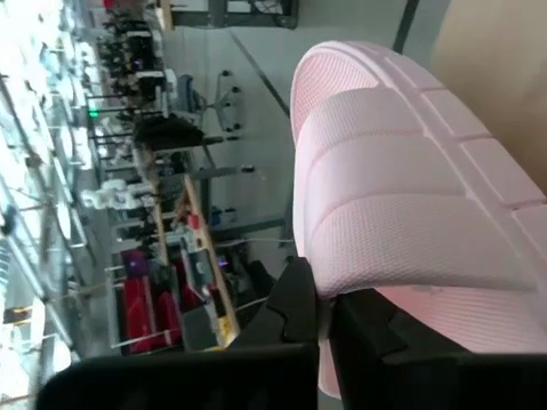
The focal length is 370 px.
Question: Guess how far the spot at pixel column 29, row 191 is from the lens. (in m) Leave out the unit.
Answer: 4.603

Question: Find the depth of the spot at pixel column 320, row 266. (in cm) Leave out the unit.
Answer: 9.2

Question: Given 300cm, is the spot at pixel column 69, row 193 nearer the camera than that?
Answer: no

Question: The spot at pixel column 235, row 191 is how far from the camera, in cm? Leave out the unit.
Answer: 442.9

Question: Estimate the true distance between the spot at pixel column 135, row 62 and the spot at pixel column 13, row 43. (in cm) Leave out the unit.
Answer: 140.3

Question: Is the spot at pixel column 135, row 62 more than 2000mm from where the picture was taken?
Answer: yes

